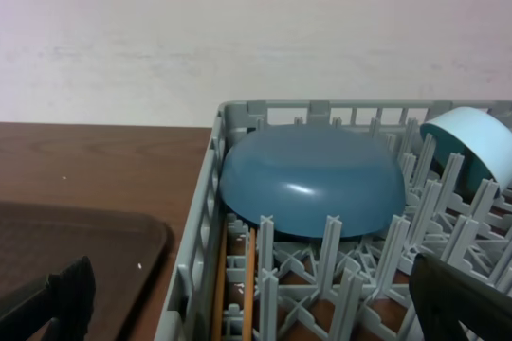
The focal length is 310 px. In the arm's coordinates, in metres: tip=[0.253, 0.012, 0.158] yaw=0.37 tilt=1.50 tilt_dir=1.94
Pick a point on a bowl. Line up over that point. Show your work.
Bowl: pixel (312, 180)
Spot straight below the gripper: below the image
Offset right in the image ≈ 0.047 m
Offset up in the image ≈ 0.159 m
Image right, in the arm's axes = (cos(yaw), sin(yaw)) = (cos(0.37), sin(0.37)) = (0.932, 0.362)
Image up, in the arm's axes = (-sin(yaw), cos(yaw)) = (-0.362, 0.932)
Move = offset right × image right + offset up × image up = 0.047 × (0.932, 0.362) + 0.159 × (-0.362, 0.932) = (-0.014, 0.165) m
New position = tip + move = (0.253, 0.012) + (-0.014, 0.165) = (0.239, 0.177) m
Length of the move = √((-0.014)² + 0.165²) = 0.166 m
Lined up before moving (within 0.02 m)? 0.166 ≥ 0.02, so no
